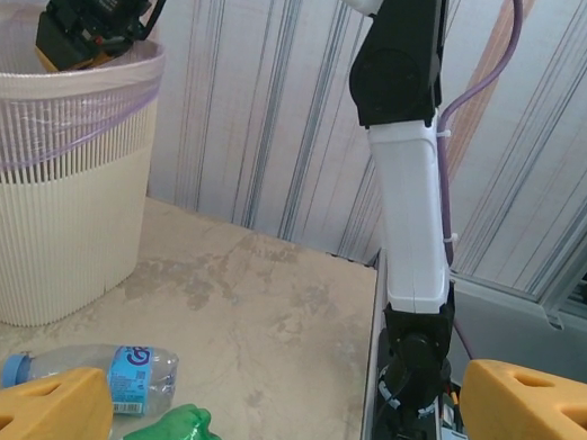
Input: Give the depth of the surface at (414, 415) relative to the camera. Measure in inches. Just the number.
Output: 19.6
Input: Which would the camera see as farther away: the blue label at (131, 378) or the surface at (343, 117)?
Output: surface at (343, 117)
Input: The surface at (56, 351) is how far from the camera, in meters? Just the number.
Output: 0.431
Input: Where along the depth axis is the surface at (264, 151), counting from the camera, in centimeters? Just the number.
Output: 76.7
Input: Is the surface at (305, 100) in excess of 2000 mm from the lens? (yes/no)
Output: No
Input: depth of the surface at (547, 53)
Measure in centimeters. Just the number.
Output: 61.0
